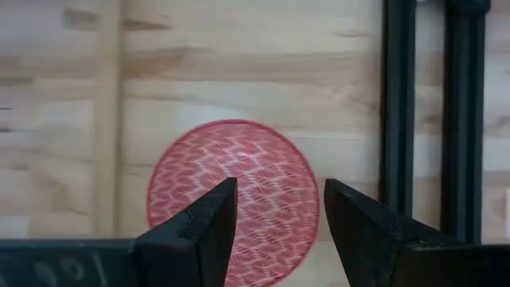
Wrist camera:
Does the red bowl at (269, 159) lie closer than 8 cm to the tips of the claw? no
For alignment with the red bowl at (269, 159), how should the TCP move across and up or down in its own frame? 0.1 cm to the left / 4.1 cm down
